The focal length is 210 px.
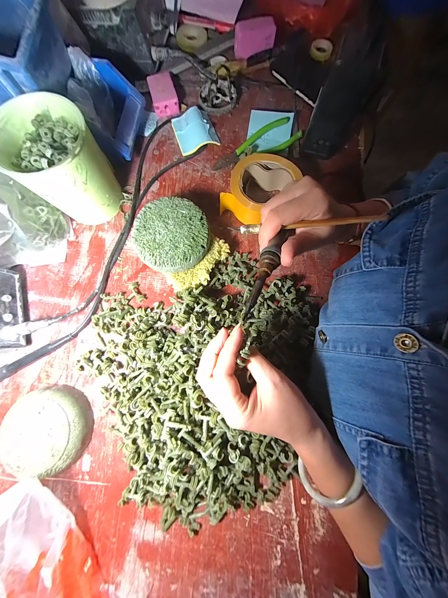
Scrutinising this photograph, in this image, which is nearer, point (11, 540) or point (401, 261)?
point (401, 261)

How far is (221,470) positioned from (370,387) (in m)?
0.197

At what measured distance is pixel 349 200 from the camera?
14.93 inches

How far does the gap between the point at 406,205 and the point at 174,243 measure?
27.1 cm

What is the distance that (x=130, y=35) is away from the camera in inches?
13.80

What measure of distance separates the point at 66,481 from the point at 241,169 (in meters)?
0.508

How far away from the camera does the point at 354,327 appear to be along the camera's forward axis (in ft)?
0.713

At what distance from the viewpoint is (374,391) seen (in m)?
0.188

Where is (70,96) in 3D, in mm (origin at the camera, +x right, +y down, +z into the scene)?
(-221, -290, 303)

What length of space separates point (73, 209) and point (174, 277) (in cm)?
19.0

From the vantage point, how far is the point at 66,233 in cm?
34.6

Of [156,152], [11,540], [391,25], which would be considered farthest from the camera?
[391,25]

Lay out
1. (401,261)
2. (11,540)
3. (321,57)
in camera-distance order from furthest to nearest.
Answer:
(321,57), (11,540), (401,261)

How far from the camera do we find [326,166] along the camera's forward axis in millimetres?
371

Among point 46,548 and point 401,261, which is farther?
point 46,548

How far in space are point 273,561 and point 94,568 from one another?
0.730 ft

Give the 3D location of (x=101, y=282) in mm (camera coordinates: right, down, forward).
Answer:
(-191, -25, 328)

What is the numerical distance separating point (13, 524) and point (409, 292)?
484 mm

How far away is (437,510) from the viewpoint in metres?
0.138

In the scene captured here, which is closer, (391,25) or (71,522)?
(71,522)

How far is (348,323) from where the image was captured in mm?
224

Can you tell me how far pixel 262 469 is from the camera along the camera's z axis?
0.260m

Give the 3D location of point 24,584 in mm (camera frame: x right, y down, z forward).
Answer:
(-222, 318, 235)
